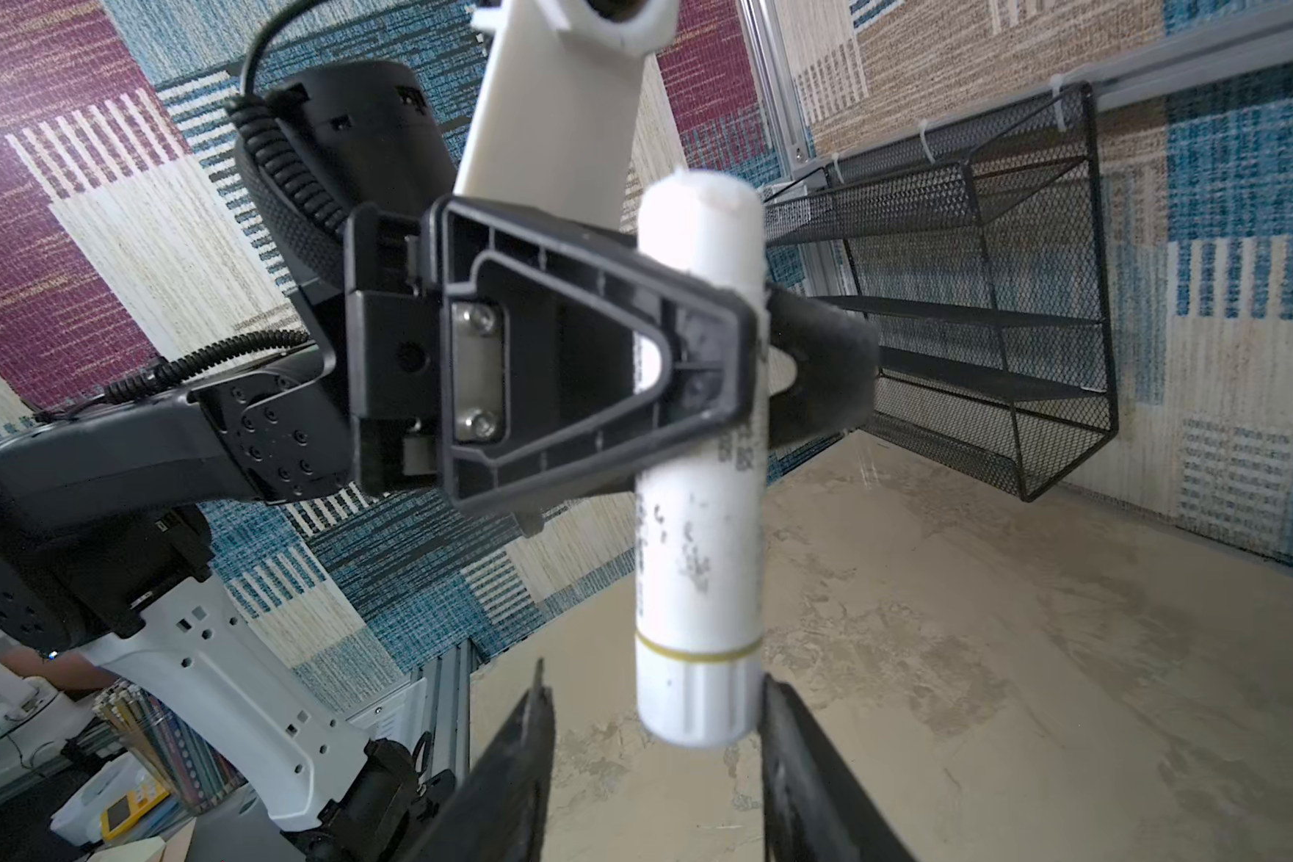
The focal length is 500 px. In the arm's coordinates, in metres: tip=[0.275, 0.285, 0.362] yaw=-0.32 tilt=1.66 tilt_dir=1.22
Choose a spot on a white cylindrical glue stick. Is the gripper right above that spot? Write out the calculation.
White cylindrical glue stick: at (703, 212)
Spot straight below the gripper: (653, 717)
Error right in the picture: about 0.037 m
Error up in the picture: about 0.015 m
Picture right, in the arm's axes = (cos(yaw), sin(yaw)) = (cos(-0.32), sin(-0.32)) = (0.949, -0.315)
Picture up, in the arm's axes = (-sin(yaw), cos(yaw)) = (0.315, 0.949)
Move = error right * picture right + error up * picture up = 0.037 * (0.949, -0.315) + 0.015 * (0.315, 0.949) = (0.040, 0.003) m
Goal = tip + move = (0.275, 0.285) + (0.040, 0.003) = (0.315, 0.288) m
Length of the move = sqrt(0.040^2 + 0.003^2) = 0.040 m
Lined up (within 0.02 m)? 0.040 >= 0.02, so no
